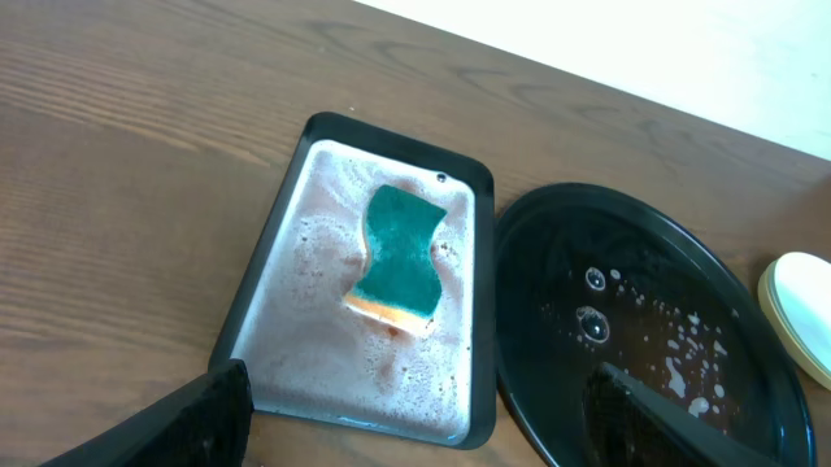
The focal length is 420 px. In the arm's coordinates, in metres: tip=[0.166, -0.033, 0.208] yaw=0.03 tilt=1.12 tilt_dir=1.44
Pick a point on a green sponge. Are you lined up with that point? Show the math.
Green sponge: at (404, 251)
Going straight down, the gripper lands: below the picture
Offset right in the picture ~ 0.051 m
Offset up in the picture ~ 0.166 m
Picture right, in the arm's axes = (cos(yaw), sin(yaw)) = (cos(0.03), sin(0.03)) = (1.000, 0.030)
Picture up, in the arm's axes = (-sin(yaw), cos(yaw)) = (-0.030, 1.000)
Move = offset right * picture right + offset up * picture up = 0.051 * (1.000, 0.030) + 0.166 * (-0.030, 1.000) = (0.046, 0.168) m
Target = tip + move = (0.166, -0.033) + (0.046, 0.168) = (0.212, 0.135) m
Distance to move = sqrt(0.046**2 + 0.168**2) = 0.174 m
Lined up (within 0.02 m)? 0.174 >= 0.02, so no
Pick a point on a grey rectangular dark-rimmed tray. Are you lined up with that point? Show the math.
Grey rectangular dark-rimmed tray: at (279, 339)
Going straight down, the gripper lands: below the picture
Offset right in the picture ~ -0.031 m
Offset up in the picture ~ 0.087 m
Picture right, in the arm's axes = (cos(yaw), sin(yaw)) = (cos(0.03), sin(0.03)) = (1.000, 0.030)
Picture up, in the arm's axes = (-sin(yaw), cos(yaw)) = (-0.030, 1.000)
Move = offset right * picture right + offset up * picture up = -0.031 * (1.000, 0.030) + 0.087 * (-0.030, 1.000) = (-0.034, 0.086) m
Target = tip + move = (0.166, -0.033) + (-0.034, 0.086) = (0.132, 0.053) m
Distance to move = sqrt((-0.034)**2 + 0.086**2) = 0.092 m
Lined up (within 0.02 m)? 0.092 >= 0.02, so no
